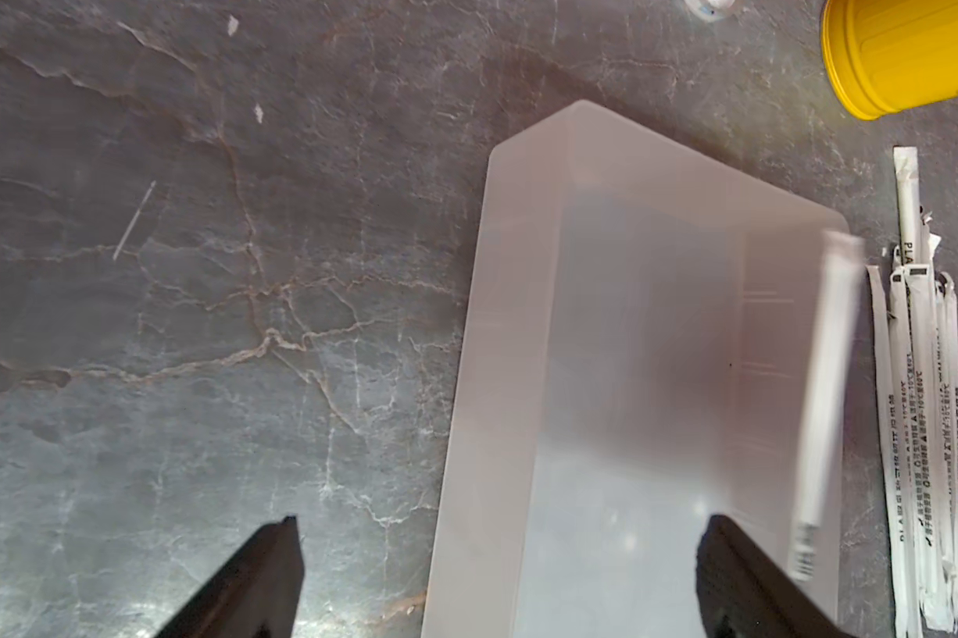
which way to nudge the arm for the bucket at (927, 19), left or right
Right.
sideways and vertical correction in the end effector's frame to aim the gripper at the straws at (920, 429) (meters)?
Right 0.310 m and down 0.196 m.
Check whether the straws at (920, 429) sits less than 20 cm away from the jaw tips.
Nope.
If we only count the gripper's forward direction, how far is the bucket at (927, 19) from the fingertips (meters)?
~0.274 m.
